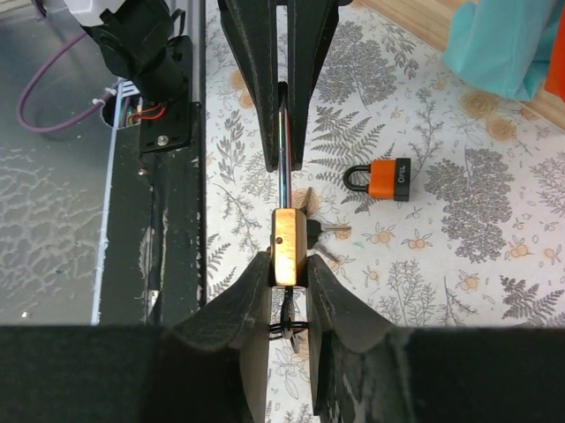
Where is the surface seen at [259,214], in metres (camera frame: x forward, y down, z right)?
(0.440, 0.004, -0.026)

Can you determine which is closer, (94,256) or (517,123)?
(517,123)

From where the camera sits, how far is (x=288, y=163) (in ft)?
0.481

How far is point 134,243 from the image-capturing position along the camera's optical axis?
456mm

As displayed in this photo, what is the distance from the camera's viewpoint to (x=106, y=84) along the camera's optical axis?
584 millimetres

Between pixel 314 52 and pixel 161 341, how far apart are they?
121 millimetres

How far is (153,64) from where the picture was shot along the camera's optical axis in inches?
18.64

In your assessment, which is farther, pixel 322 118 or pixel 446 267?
pixel 322 118

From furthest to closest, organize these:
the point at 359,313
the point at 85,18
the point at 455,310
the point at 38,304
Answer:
the point at 38,304, the point at 85,18, the point at 455,310, the point at 359,313

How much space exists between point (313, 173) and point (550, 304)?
269 millimetres

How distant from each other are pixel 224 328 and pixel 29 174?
0.580 meters

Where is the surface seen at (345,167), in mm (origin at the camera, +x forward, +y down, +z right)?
(442, -50, 73)

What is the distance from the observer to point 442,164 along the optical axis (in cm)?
41.7

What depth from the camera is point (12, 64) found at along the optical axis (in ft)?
2.147

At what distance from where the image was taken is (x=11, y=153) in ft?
1.856

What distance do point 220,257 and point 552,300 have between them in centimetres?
33.1

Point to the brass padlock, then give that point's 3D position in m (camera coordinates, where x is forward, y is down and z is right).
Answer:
(286, 240), at (0.126, 0.009, 0.001)

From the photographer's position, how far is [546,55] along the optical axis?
0.350 meters
